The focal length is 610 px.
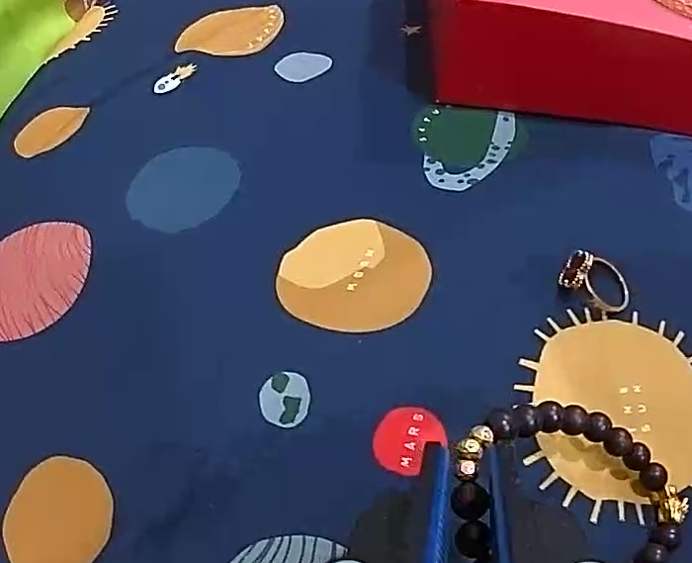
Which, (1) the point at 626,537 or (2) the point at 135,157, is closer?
(1) the point at 626,537

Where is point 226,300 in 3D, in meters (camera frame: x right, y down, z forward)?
(-0.035, 0.005, 0.178)

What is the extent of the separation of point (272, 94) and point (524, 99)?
102 mm

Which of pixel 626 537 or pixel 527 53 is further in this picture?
pixel 527 53

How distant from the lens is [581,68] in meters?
0.214

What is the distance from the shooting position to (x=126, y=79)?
0.247 metres

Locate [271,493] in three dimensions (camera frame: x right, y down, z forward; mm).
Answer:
(-20, 51, 143)

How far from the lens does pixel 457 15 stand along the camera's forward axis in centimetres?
20.2

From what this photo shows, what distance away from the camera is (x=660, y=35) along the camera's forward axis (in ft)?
0.640

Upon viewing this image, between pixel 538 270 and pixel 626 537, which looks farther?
pixel 538 270

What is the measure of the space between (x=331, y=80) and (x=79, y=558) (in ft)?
0.654

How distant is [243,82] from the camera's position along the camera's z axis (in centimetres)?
24.4

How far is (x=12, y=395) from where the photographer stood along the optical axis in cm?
15.6

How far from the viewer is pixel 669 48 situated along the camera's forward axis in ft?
0.654

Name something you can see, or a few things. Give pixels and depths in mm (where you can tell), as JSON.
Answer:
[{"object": "dark bead bracelet", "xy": [595, 448]}, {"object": "navy planet-print sheet", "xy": [172, 270], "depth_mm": 184}, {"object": "ring", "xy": [595, 281]}]

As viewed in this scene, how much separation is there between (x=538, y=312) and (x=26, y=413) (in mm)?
155

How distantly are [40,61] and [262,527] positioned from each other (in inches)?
9.80

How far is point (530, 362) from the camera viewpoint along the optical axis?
6.59 inches
